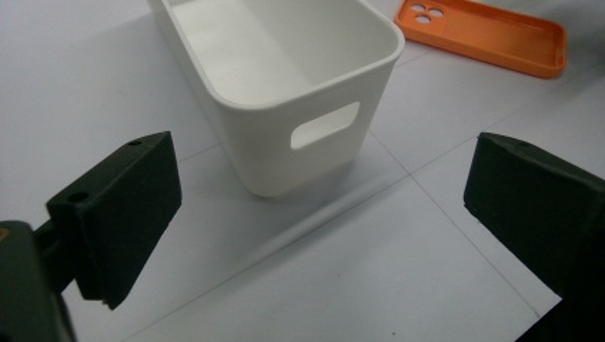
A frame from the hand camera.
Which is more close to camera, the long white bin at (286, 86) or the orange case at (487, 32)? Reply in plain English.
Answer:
From the camera's viewpoint, the closer of the long white bin at (286, 86) and the orange case at (487, 32) is the long white bin.
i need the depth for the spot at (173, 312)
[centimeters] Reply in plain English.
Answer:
Relative to the camera, the spot at (173, 312) sits at a depth of 16.9 centimeters.
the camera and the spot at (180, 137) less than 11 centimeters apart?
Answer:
No.
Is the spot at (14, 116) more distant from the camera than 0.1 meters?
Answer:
Yes.
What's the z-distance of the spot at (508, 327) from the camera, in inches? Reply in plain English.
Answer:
The z-distance from the camera to the spot at (508, 327) is 6.6 inches.
